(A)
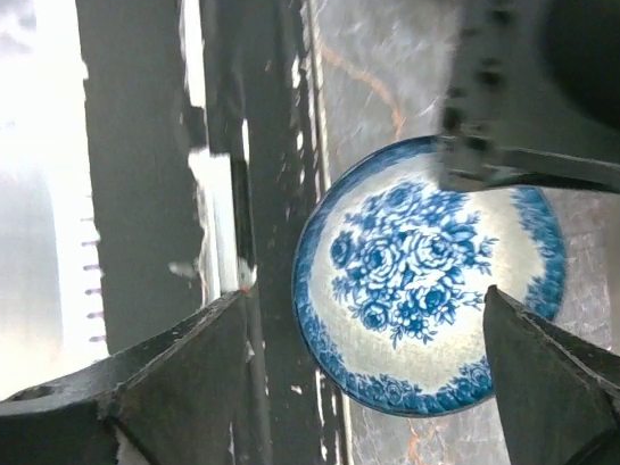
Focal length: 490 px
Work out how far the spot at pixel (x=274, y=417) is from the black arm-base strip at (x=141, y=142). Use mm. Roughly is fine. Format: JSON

{"value_mm": 155}

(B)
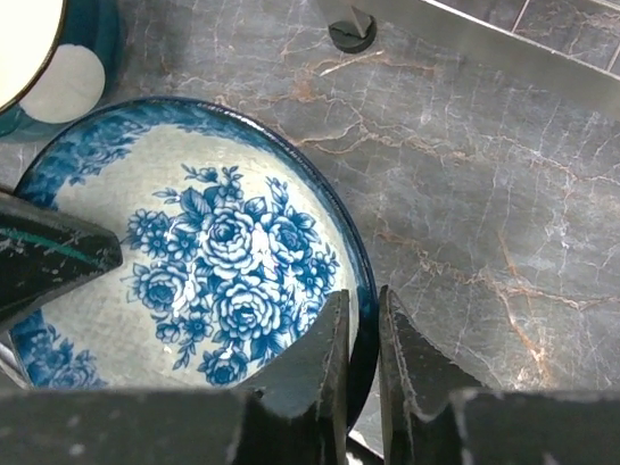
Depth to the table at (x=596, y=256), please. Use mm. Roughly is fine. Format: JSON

{"value_mm": 202}

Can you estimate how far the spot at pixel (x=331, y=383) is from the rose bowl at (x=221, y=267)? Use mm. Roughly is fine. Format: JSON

{"value_mm": 108}

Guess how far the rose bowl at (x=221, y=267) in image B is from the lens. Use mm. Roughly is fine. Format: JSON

{"value_mm": 181}

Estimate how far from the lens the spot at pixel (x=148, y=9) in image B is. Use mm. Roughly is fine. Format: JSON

{"value_mm": 291}

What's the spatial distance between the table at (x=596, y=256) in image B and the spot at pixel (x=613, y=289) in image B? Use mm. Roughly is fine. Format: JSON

{"value_mm": 16}

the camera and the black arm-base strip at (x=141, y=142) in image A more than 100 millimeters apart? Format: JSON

{"value": true}

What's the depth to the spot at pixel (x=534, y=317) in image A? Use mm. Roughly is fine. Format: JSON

{"value_mm": 110}

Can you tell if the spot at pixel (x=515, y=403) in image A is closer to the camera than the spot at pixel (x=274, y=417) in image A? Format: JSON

{"value": true}

